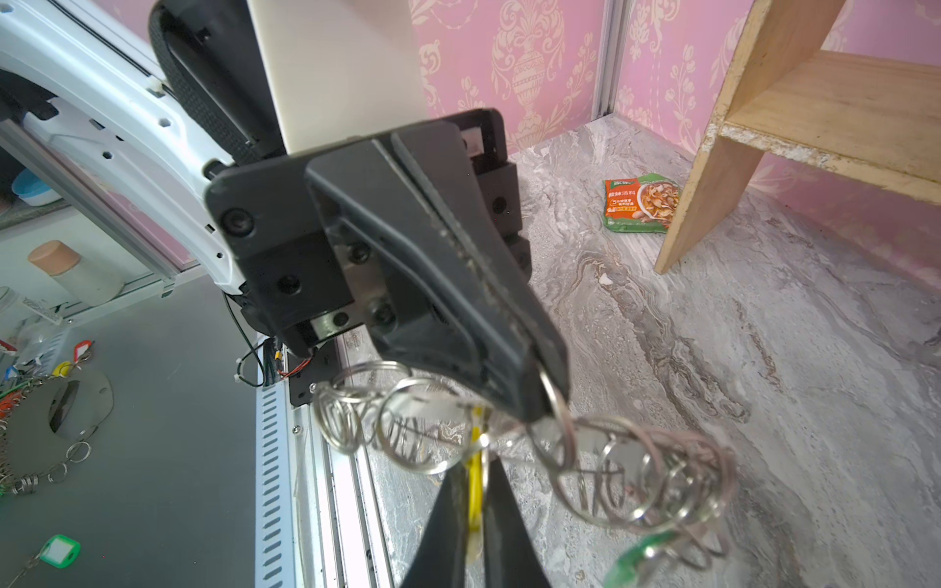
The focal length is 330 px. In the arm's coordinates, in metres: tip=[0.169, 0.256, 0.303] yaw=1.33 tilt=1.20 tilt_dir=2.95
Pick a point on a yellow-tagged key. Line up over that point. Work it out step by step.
Yellow-tagged key: pixel (474, 501)
Where the gripper would land: (509, 562)
Error right in the picture ≈ 0.003 m
Error up in the picture ≈ -0.009 m, ignoring height (the point only appears above the landing spot because of the viewpoint)
Picture right, in the arm's axes = (cos(yaw), sin(yaw)) = (cos(1.33), sin(1.33)) = (0.238, 0.971)
Picture up, in the arm's axes = (-sin(yaw), cos(yaw)) = (-0.971, 0.238)
Move = error right × picture right + error up × picture up = 0.003 × (0.238, 0.971) + (-0.009) × (-0.971, 0.238) = (0.009, 0.001) m
Goal = tip + move = (0.169, 0.256) + (0.009, 0.001) = (0.178, 0.257) m
Distance to move = √(0.009² + 0.001²) = 0.009 m
Lined up already (within 0.02 m)? 0.009 < 0.02, so yes
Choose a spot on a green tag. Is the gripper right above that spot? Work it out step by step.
Green tag: pixel (628, 566)
Where the gripper would land: (509, 562)
Error right in the picture ≈ 0.107 m
Error up in the picture ≈ -0.006 m
Picture right, in the arm's axes = (cos(yaw), sin(yaw)) = (cos(1.33), sin(1.33)) = (0.238, 0.971)
Picture up, in the arm's axes = (-sin(yaw), cos(yaw)) = (-0.971, 0.238)
Move = error right × picture right + error up × picture up = 0.107 × (0.238, 0.971) + (-0.006) × (-0.971, 0.238) = (0.031, 0.102) m
Goal = tip + move = (0.169, 0.256) + (0.031, 0.102) = (0.200, 0.358) m
Distance to move = √(0.031² + 0.102²) = 0.107 m
Lined up (within 0.02 m)? 0.107 ≥ 0.02, so no
